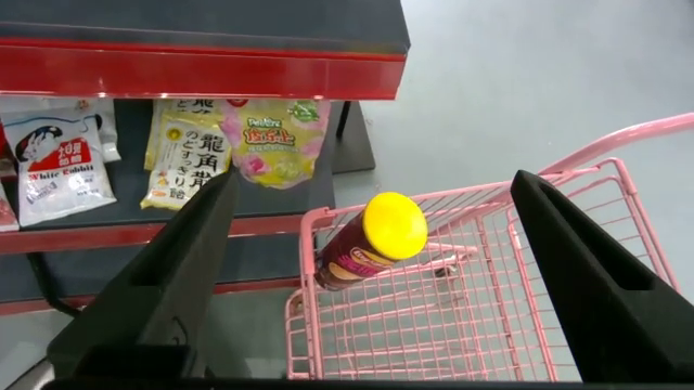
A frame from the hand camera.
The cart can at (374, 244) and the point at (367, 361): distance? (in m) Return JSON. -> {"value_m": 0.85}
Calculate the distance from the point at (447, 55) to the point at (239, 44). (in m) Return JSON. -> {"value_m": 1.62}
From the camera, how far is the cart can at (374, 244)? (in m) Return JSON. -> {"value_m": 0.34}
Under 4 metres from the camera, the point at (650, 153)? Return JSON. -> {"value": true}
